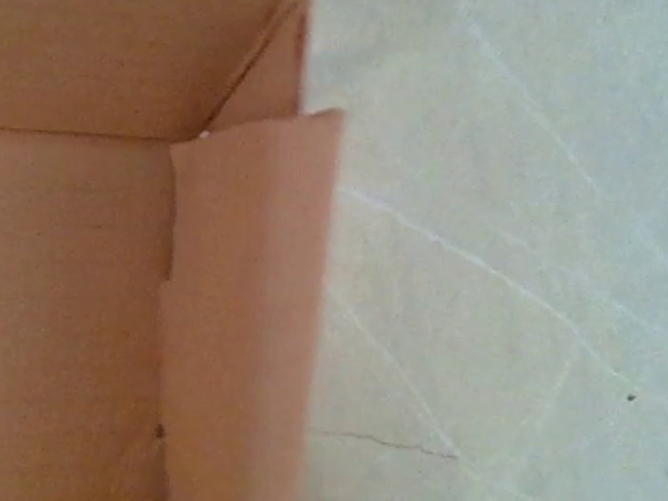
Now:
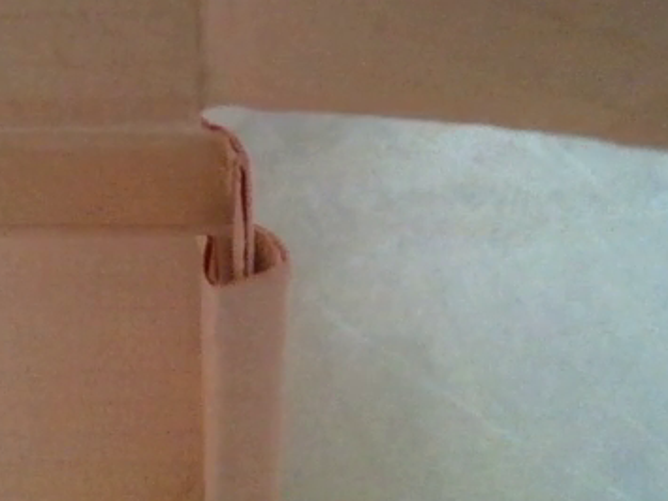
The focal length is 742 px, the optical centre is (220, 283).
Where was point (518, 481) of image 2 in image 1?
[592, 231]
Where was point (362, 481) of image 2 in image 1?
[471, 207]
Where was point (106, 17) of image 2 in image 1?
out of view
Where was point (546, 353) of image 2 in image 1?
[635, 114]
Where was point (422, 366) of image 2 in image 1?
[541, 103]
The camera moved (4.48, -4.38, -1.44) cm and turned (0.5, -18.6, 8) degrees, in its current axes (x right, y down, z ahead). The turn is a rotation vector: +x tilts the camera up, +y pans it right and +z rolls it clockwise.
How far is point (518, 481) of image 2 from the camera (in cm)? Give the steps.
Match in image 1: (592, 231)
Lens distortion: small
Without the rotation = (592, 231) rotated by (-0.5, 18.6, -8) degrees = (951, 140)
Shift in x = 951 − 518 = 433 px
Pixels from centre = 951 − 220 = 731 px
Depth = (focal length × move right − pixels from centre × move ahead) / shift = (742 × 4.48 − 731 × (-1.44)) / 433 = (3324.16 − (-1052.64)) / 433 = 4376.8 / 433 = 10.1 cm
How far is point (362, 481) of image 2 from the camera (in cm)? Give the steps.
Match in image 1: (471, 207)
Lens distortion: small
Without the rotation = (471, 207) rotated by (-0.5, 18.6, -8) degrees = (767, 140)
Shift in x = 767 − 362 = 405 px
Pixels from centre = 767 − 220 = 547 px
Depth = (focal length × move right − pixels from centre × move ahead) / shift = (742 × 4.48 − 547 × (-1.44)) / 405 = (3324.16 − (-787.68)) / 405 = 4111.84 / 405 = 10.2 cm
